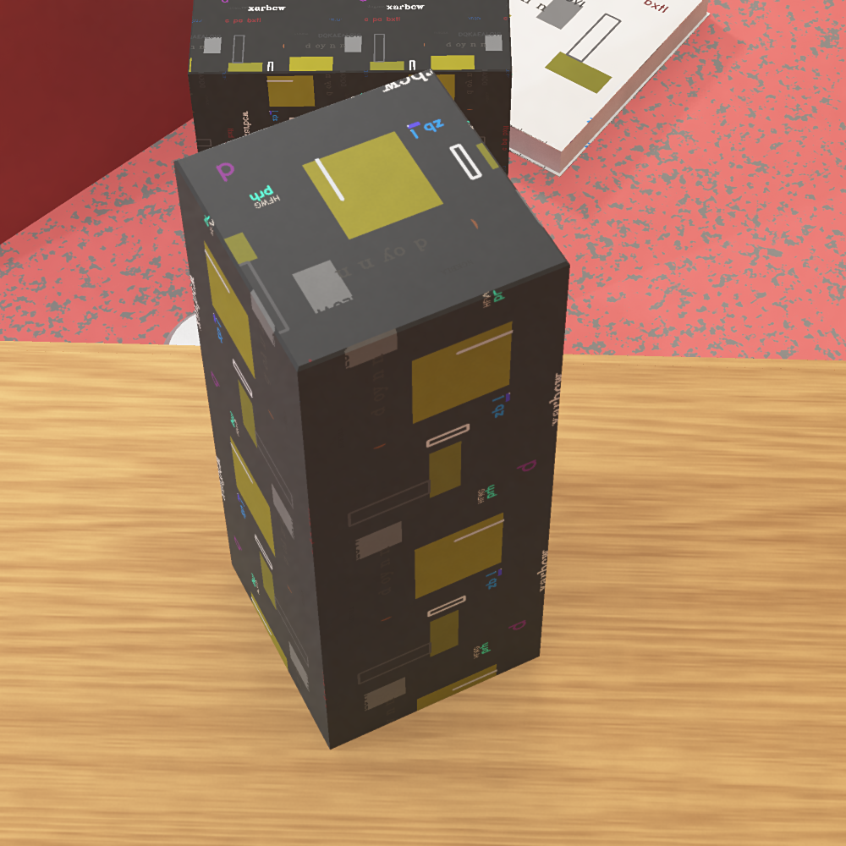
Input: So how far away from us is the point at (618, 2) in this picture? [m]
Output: 1.37
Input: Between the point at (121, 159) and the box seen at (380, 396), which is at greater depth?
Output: point at (121, 159)
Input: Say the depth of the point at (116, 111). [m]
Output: 1.28
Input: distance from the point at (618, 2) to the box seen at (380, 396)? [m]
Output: 0.91
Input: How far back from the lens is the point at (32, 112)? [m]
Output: 1.23
